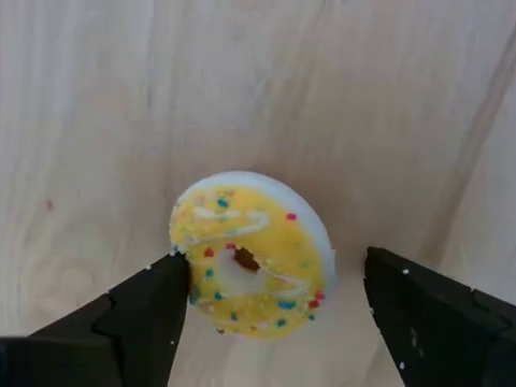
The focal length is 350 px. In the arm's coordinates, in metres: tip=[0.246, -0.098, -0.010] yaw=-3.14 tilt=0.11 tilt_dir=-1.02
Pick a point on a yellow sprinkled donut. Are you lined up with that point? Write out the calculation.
Yellow sprinkled donut: at (251, 255)
Going straight down, the gripper lands at: (274, 257)
Gap right in the image ≈ -0.006 m
Gap up in the image ≈ 0.006 m
Image right, in the arm's axes = (cos(yaw), sin(yaw)) = (cos(-3.14), sin(-3.14)) = (-1.000, -0.002)
Image up, in the arm's axes = (-sin(yaw), cos(yaw)) = (0.002, -1.000)
Move = gap right · image right + gap up · image up = -0.006 · (-1.000, -0.002) + 0.006 · (0.002, -1.000) = (0.006, -0.006) m
Target = tip + move = (0.246, -0.098) + (0.006, -0.006) = (0.252, -0.104) m
Length of the move = √(0.006² + (-0.006)²) = 0.008 m
Lined up (within 0.02 m)? 0.008 < 0.02, so yes
